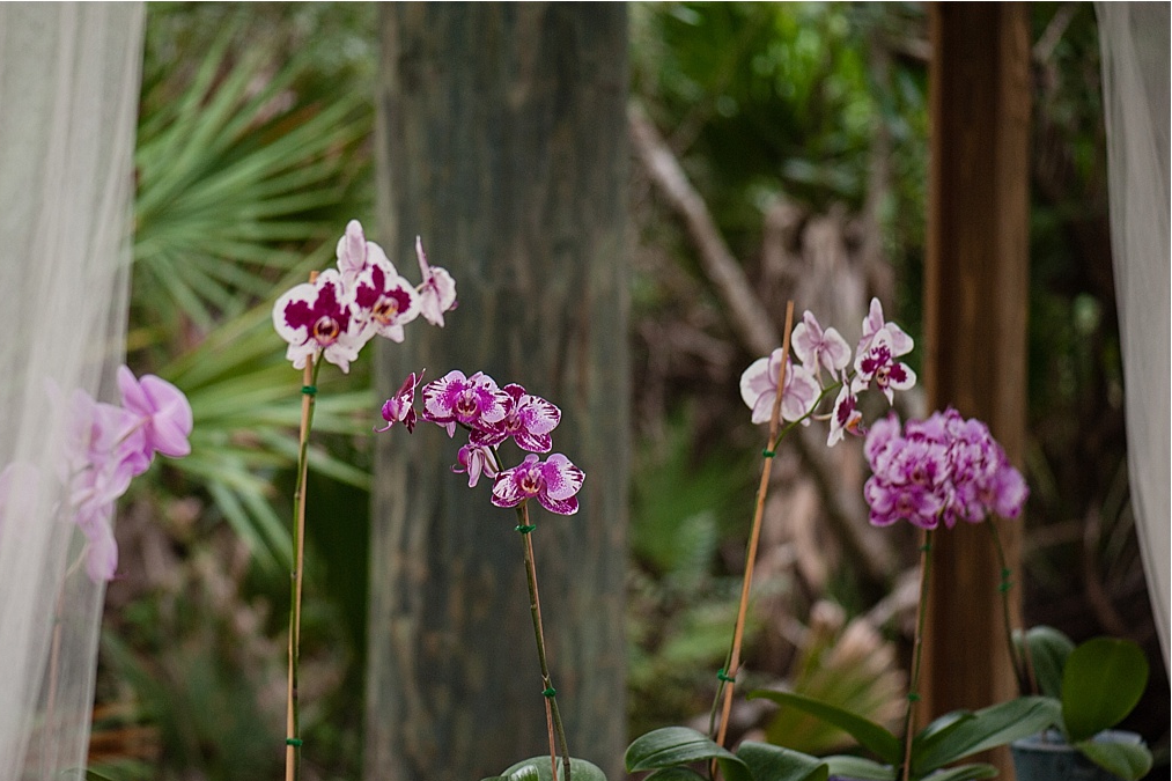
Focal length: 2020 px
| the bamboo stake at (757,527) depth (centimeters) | 165 |
